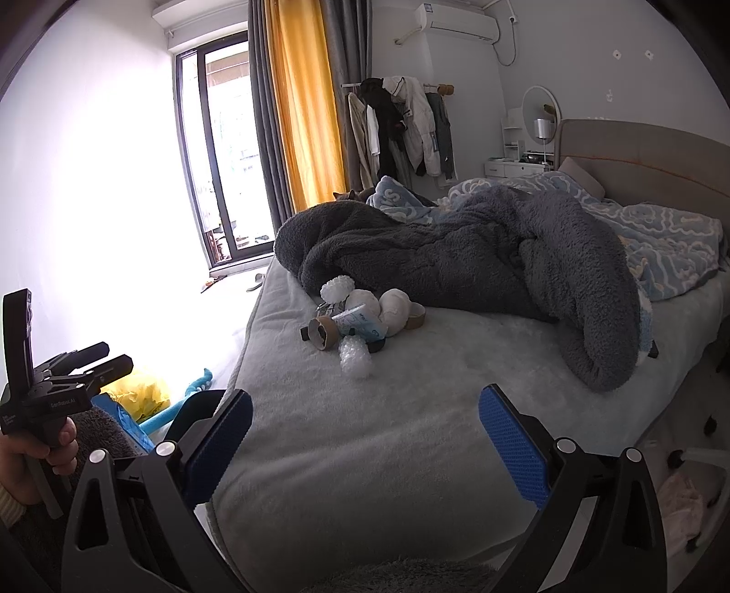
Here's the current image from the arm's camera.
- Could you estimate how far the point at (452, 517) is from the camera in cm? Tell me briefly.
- 16.6 cm.
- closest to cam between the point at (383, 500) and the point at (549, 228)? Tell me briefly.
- Closer: the point at (383, 500)
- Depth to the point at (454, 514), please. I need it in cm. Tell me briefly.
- 16.8 cm, roughly.
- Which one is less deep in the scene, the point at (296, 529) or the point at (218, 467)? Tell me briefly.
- The point at (218, 467), I think.
